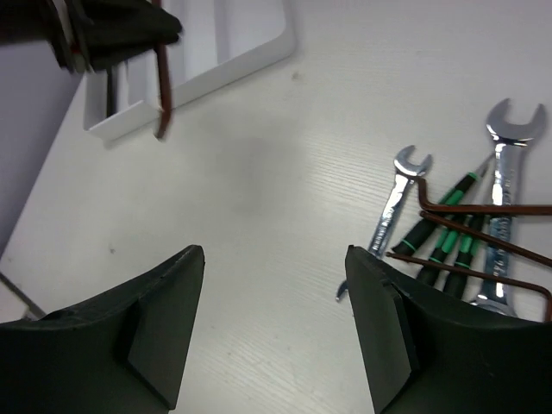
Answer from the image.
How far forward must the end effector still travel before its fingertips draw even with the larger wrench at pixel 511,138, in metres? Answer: 0.153 metres.
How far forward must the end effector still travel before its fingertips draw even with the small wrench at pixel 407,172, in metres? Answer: 0.156 metres.
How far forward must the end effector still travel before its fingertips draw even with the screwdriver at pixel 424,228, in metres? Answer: 0.099 metres.
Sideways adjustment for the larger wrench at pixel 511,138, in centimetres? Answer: 20.4 centimetres right.
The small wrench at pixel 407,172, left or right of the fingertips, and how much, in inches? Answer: 5.0 inches right.
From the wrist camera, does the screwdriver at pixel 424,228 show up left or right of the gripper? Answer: Right.
